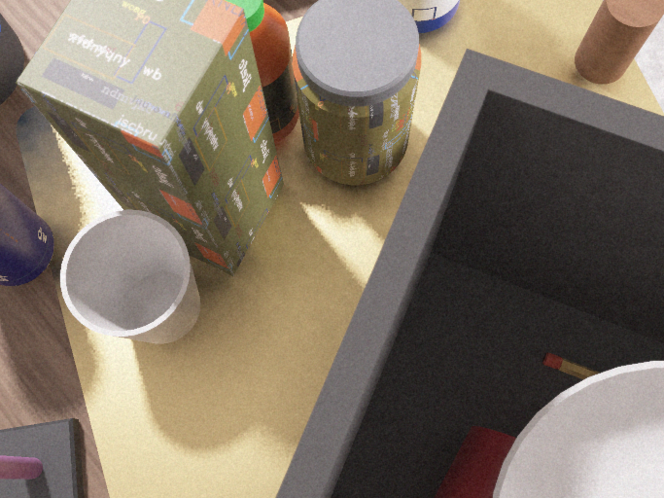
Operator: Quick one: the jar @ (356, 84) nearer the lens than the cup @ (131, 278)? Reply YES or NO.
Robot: YES
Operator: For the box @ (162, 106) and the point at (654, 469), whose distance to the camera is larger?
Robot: the point at (654, 469)
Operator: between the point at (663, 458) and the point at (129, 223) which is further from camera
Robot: the point at (129, 223)
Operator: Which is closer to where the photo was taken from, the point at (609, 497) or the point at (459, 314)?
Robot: the point at (609, 497)
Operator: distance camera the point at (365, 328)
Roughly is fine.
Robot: 10 inches
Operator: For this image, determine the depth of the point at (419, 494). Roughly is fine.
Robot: 18 inches
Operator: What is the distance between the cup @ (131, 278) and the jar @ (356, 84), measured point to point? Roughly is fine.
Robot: 8 inches
